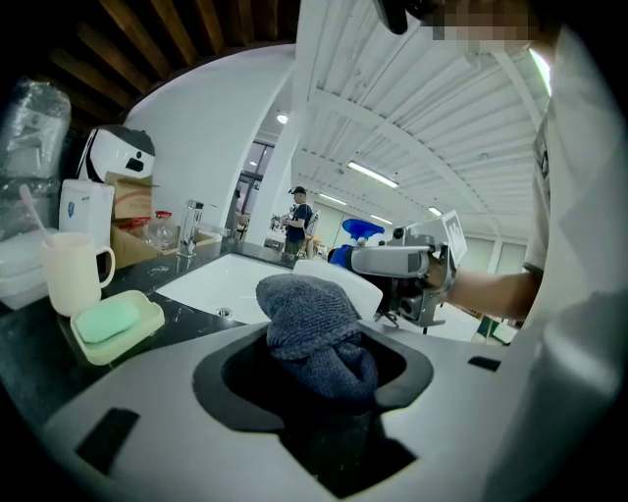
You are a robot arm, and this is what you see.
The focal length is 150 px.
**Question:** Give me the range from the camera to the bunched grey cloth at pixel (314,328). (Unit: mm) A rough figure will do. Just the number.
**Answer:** 75

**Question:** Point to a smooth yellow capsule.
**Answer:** not in this picture

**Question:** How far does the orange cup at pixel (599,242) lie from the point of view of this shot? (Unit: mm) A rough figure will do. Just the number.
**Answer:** orange cup not found

